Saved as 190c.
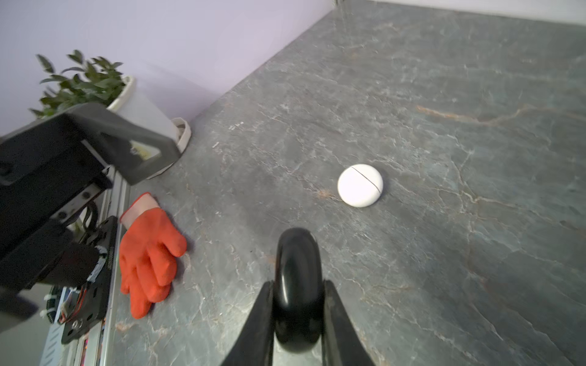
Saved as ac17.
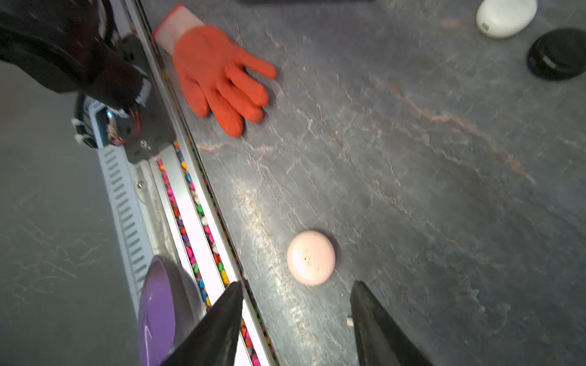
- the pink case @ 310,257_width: 5 cm
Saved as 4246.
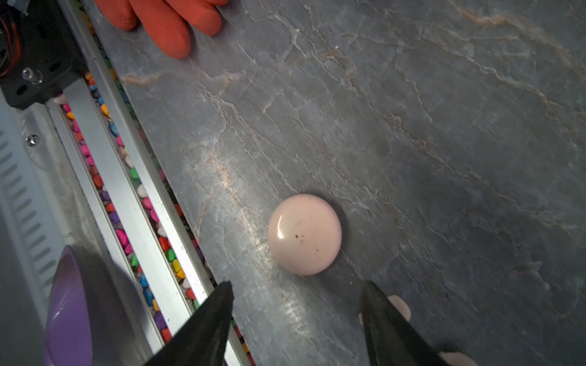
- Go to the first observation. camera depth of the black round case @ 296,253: 9 cm
